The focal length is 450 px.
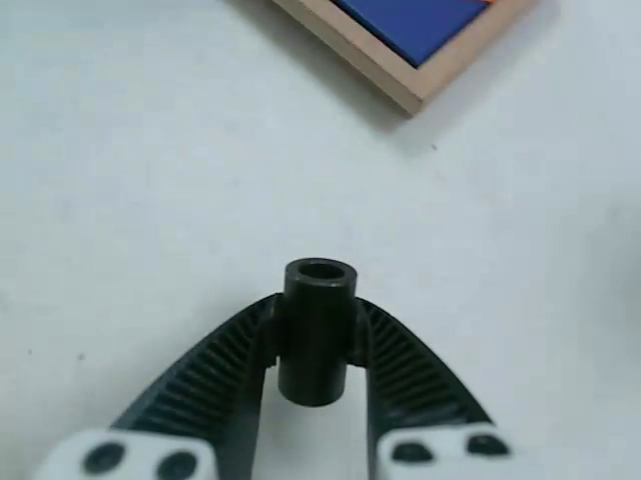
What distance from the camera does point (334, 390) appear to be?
0.12m

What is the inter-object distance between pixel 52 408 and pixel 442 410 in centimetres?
13.5

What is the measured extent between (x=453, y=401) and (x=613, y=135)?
7.77 inches

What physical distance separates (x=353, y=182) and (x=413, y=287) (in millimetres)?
51

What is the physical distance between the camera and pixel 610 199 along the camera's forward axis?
0.693 feet

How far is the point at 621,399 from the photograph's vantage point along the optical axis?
0.587 feet

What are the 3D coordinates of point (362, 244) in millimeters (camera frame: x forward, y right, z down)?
(185, 12, 2)

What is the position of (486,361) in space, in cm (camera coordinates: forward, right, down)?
(17.6, 6.0, 4.7)

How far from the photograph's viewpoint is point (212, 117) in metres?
0.19

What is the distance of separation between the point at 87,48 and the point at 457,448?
0.692 feet

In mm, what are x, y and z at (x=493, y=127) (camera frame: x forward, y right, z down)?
(215, 76, -54)

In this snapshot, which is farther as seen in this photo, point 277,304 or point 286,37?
point 286,37

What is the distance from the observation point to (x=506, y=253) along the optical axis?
0.635 ft

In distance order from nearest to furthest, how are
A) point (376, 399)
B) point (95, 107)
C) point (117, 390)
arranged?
point (376, 399) → point (117, 390) → point (95, 107)

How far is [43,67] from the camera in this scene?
0.625 ft

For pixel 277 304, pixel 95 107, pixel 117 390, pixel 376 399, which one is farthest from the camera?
pixel 95 107

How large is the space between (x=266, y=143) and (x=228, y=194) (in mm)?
29

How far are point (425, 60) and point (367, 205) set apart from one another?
0.07m

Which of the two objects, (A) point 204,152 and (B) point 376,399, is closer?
(B) point 376,399

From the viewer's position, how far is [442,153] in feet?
0.68

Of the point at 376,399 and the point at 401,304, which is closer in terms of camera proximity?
the point at 376,399

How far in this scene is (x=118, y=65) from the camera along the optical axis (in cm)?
19.6

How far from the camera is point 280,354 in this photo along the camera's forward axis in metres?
0.12
